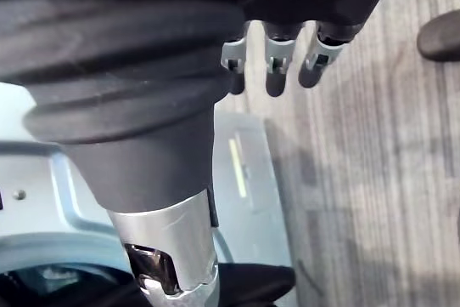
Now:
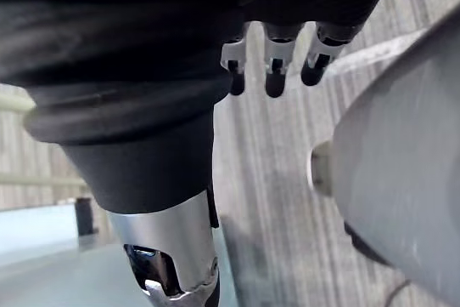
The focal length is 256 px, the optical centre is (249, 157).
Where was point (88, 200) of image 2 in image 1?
hidden
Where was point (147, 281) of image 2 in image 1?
on the gripper
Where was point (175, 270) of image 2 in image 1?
on the gripper
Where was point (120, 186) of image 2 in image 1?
on the gripper
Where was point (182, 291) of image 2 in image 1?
on the gripper
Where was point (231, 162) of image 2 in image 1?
hidden
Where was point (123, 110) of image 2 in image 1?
on the gripper
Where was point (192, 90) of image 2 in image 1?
on the gripper
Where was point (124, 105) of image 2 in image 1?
on the gripper
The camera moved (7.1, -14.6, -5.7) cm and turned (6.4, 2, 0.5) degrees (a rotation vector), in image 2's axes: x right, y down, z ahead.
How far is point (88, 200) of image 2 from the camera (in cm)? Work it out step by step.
In image 1: hidden, so can't triangulate
Depth by eye ≈ 81.1 cm
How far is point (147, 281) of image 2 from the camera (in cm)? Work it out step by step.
In image 1: it moves with the camera, so can't triangulate
Depth by eye ≈ 7.7 cm
